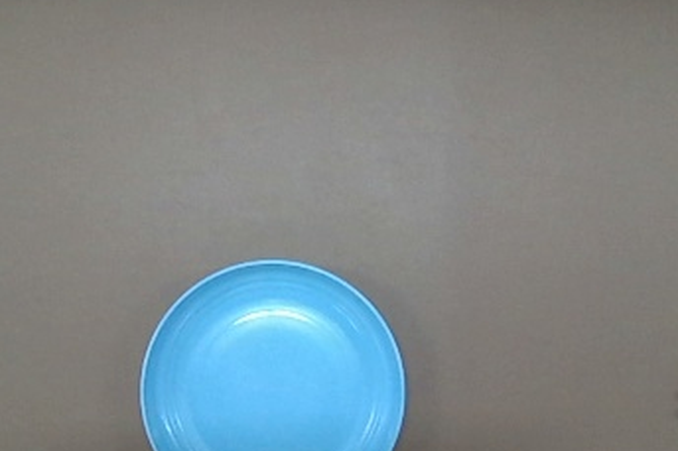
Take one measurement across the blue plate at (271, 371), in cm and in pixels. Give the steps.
Actual size ~ 19.8 cm
Edges: (140, 391), (405, 391)
Apparent size = 405 - 140 = 265 px
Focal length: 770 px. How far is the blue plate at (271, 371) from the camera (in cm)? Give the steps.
Depth = focal length * actual size / apparent size = 770 * 19.8 / 265 = 57.5 cm
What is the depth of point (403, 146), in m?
0.596
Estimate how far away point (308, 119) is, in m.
0.597
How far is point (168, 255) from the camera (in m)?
0.596
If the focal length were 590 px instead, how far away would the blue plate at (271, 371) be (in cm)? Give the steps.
Depth = focal length * actual size / apparent size = 590 * 19.8 / 265 = 44.1 cm
